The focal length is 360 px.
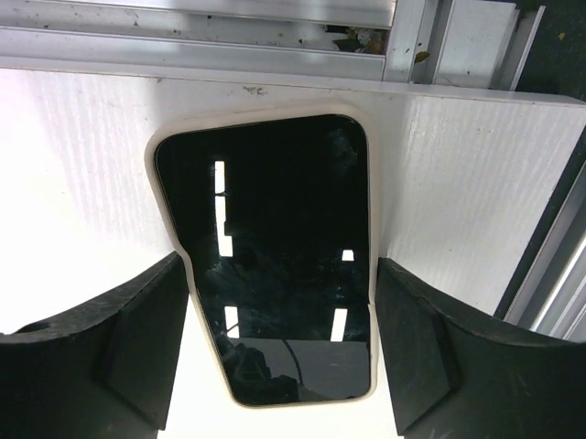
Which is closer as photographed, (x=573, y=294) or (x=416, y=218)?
(x=416, y=218)

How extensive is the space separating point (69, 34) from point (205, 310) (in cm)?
11.1

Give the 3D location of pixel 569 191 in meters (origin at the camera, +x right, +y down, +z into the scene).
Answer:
(0.110, -0.010, 0.140)

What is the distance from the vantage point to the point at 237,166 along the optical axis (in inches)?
4.73

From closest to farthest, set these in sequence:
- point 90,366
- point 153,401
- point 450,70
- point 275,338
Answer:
point 90,366 < point 153,401 < point 450,70 < point 275,338

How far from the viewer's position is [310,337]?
15.9 cm

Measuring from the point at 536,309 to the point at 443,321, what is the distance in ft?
0.388

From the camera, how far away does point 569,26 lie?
0.117 metres

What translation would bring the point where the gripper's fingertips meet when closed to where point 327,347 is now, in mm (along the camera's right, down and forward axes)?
(19, 40, 13)

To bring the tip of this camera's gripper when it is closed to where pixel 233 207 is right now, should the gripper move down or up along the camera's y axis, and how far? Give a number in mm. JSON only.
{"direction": "up", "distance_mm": 23}

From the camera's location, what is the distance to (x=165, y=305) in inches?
4.40

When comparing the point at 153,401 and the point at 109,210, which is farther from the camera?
the point at 109,210

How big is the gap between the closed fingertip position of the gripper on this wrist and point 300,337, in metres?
0.036

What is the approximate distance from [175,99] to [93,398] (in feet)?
0.293

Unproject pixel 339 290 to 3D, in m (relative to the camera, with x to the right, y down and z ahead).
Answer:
(0.019, 0.029, 0.145)

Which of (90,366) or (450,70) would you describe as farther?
(450,70)

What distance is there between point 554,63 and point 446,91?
0.040 meters

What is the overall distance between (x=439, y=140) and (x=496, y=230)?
0.161 feet

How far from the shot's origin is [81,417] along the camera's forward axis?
7.0cm

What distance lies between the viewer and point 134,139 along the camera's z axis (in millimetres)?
126

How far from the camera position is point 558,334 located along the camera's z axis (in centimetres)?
17.4

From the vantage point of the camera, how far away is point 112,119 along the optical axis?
0.401 feet

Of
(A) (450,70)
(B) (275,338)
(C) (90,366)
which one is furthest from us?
(B) (275,338)

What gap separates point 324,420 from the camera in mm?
209

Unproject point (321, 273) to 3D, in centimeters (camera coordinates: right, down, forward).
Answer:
(1.2, 2.1, 14.1)

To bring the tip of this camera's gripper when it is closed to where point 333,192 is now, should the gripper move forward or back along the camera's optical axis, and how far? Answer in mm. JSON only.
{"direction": "back", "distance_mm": 26}

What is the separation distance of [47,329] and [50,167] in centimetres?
8.4
